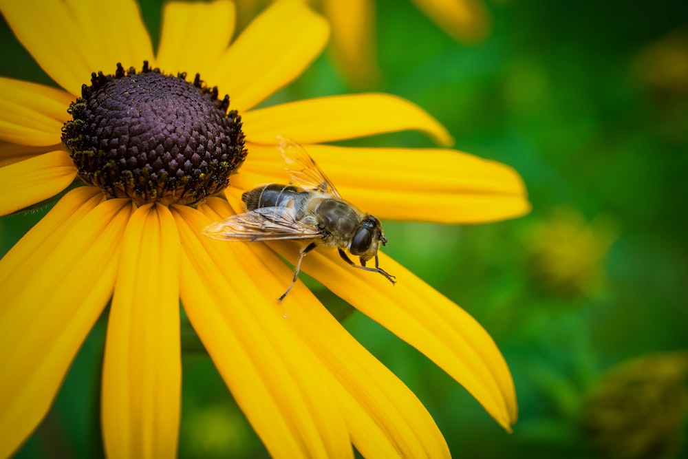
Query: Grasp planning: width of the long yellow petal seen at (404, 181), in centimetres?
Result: 0.7 centimetres
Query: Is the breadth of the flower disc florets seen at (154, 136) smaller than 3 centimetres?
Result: Yes
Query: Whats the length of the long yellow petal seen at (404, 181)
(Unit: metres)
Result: 0.028 metres
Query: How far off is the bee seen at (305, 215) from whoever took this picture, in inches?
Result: 3.7 inches
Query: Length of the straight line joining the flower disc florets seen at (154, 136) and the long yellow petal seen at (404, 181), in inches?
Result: 1.0 inches
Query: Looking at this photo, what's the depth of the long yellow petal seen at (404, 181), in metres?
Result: 0.098 metres
